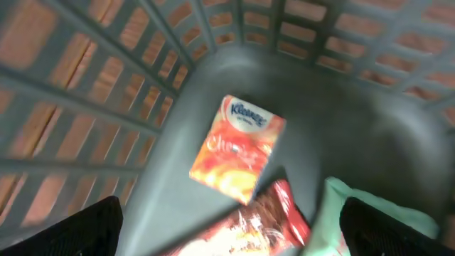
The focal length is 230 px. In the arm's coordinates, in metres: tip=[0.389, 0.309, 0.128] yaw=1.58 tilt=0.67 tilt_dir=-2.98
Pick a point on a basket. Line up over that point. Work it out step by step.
Basket: at (122, 68)
Going straight down, the gripper lands at: (239, 195)
Offset right in the picture ≈ -0.065 m
Offset up in the picture ≈ 0.075 m
Picture right, in the arm's axes = (cos(yaw), sin(yaw)) = (cos(1.58), sin(1.58)) = (-0.009, 1.000)
Picture up, in the arm's axes = (-sin(yaw), cos(yaw)) = (-1.000, -0.009)
Move = offset right * picture right + offset up * picture up = -0.065 * (-0.009, 1.000) + 0.075 * (-1.000, -0.009) = (-0.074, -0.066) m
New position = tip + move = (0.389, 0.309) + (-0.074, -0.066) = (0.315, 0.243) m
Length of the move = sqrt((-0.074)^2 + (-0.066)^2) = 0.099 m
Lined up before the move (within 0.02 m)? 0.099 >= 0.02, so no
